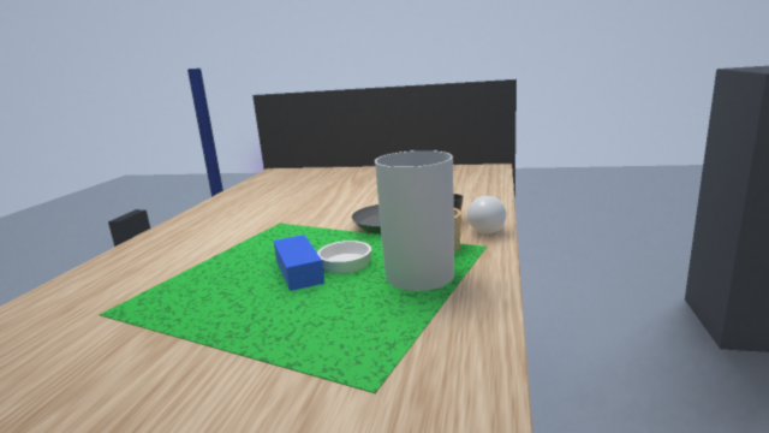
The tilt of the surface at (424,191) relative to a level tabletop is 90 degrees.
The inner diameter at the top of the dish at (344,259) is 7.7cm.
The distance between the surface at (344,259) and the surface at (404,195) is 20.5cm.
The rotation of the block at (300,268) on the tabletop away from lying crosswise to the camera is 69 degrees.
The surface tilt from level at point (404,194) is 90 degrees.
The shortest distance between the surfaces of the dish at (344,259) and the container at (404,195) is 3.5cm.
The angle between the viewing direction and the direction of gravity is 72 degrees.
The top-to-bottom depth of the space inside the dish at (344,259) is 1.9cm.
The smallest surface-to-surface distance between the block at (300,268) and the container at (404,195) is 8.7cm.
